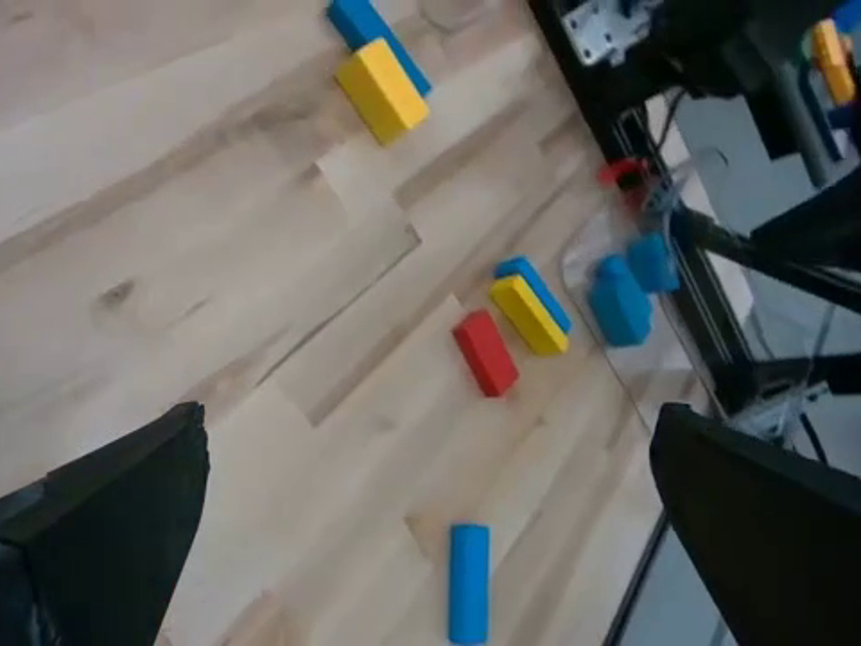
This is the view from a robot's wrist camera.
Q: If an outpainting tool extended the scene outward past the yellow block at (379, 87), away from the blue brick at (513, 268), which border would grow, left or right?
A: Left.
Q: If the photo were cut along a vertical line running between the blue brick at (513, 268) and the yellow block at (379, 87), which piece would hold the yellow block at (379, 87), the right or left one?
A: Left.
